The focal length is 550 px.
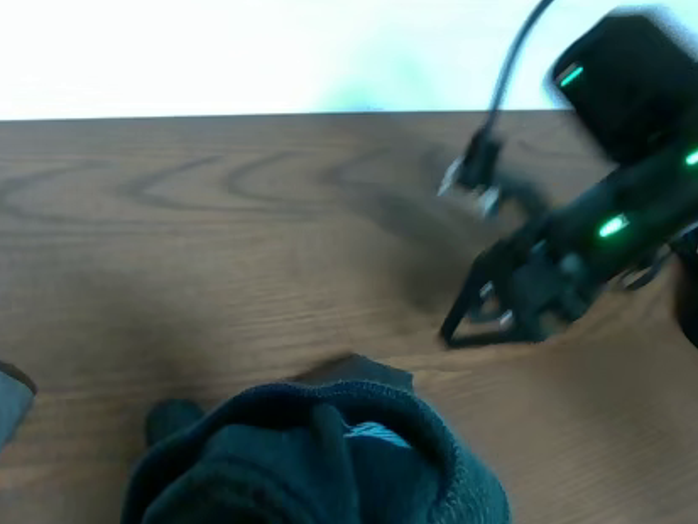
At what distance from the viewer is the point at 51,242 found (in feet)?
1.459

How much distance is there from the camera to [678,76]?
295mm

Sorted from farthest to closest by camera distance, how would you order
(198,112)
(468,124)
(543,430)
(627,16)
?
(468,124)
(198,112)
(543,430)
(627,16)

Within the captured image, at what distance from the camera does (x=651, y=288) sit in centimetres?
63.1

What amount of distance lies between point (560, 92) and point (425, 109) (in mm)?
389

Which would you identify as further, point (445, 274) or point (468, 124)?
point (468, 124)

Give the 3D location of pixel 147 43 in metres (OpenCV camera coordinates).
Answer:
(-0.186, -0.202, 0.505)

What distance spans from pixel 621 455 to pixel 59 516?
1.454 ft

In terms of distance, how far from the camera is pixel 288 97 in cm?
61.6

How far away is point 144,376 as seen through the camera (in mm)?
400

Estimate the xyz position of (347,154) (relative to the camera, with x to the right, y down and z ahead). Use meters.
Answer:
(-0.002, -0.120, 0.620)

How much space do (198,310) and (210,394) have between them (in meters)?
0.075

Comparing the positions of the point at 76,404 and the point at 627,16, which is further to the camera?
the point at 76,404

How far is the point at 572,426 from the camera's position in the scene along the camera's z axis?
19.00 inches

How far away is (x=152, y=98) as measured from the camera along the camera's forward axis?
553 mm

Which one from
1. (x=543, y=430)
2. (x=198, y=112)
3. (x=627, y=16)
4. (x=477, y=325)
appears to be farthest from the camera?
(x=198, y=112)

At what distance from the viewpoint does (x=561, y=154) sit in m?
0.749

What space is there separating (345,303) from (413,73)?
319 millimetres

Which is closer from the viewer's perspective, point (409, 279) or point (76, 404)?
point (76, 404)

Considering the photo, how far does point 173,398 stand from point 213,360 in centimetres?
4.2

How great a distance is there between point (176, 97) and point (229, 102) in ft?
0.185

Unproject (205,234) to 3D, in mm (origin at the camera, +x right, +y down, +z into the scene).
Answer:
(-130, -25, 496)

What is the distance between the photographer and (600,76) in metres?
0.318
